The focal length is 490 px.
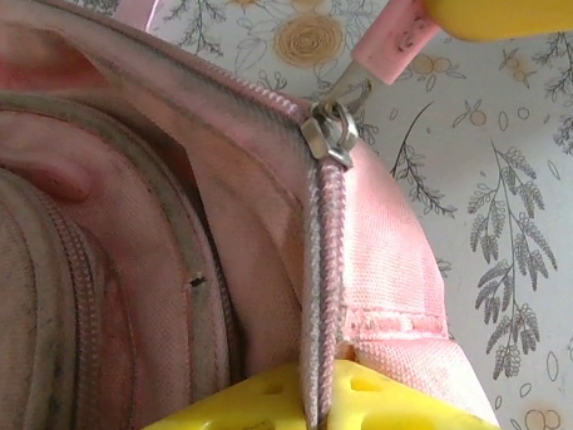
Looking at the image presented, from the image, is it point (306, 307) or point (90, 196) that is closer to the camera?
point (306, 307)

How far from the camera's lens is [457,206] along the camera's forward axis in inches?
8.76

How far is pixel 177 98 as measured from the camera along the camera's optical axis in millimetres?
91

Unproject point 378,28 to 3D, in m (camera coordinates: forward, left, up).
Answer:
(0.076, -0.014, 0.030)

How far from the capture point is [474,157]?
23.1cm

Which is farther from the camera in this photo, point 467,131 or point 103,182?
point 467,131

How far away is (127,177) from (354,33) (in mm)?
199

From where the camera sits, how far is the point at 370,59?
78mm

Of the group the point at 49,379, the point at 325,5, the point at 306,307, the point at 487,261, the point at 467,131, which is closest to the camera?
the point at 306,307

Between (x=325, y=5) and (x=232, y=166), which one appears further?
(x=325, y=5)

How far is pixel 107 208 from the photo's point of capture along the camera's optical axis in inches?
4.50

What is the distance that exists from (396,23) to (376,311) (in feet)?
0.177

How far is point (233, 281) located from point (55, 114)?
6.8cm

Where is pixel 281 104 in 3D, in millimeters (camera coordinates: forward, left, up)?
(82, 1, 18)

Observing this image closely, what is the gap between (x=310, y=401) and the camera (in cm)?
7.3

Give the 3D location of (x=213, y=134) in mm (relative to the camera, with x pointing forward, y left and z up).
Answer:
(90, 13, 15)

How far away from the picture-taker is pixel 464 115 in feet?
0.790

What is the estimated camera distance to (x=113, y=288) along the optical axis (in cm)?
11.0

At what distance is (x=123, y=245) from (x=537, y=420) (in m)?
0.169

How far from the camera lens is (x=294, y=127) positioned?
0.080 metres

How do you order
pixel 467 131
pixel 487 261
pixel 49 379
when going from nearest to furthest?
pixel 49 379 → pixel 487 261 → pixel 467 131

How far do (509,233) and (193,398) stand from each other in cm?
16.9
